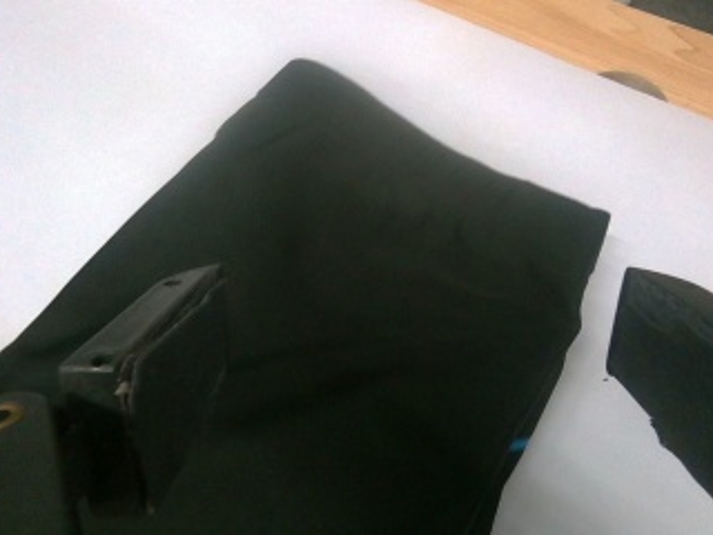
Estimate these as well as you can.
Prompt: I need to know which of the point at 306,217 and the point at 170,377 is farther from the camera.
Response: The point at 306,217 is further away.

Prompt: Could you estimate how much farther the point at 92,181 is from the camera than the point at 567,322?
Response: About 5.7cm further away.

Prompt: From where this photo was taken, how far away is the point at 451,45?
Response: It's about 27.2cm away.

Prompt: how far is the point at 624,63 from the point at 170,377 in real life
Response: The distance is about 32.3cm.

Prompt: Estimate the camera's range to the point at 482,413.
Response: 16.5cm from the camera.

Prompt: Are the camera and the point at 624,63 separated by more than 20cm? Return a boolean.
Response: true

